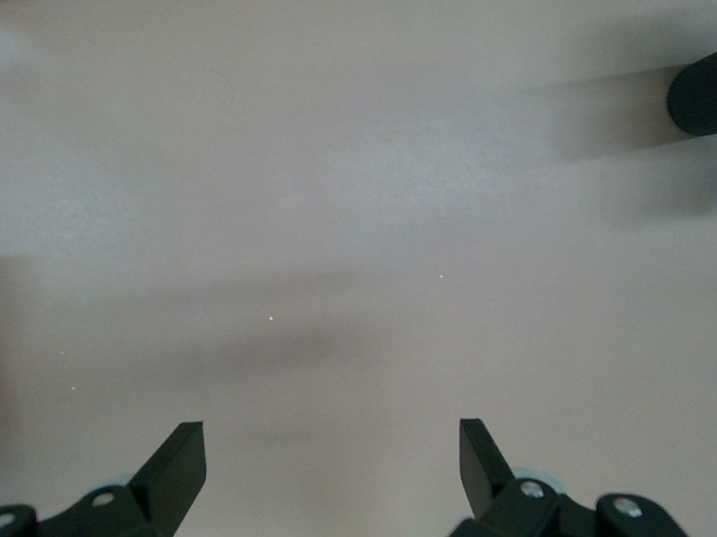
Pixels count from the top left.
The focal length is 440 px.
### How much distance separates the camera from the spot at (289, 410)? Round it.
It's 63 centimeters away.

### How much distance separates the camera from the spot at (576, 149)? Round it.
It's 58 centimeters away.

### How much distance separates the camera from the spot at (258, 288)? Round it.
It's 61 centimeters away.

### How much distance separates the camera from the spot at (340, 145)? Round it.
It's 59 centimeters away.

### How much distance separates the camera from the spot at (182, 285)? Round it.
It's 61 centimeters away.

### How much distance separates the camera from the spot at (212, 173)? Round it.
It's 59 centimeters away.

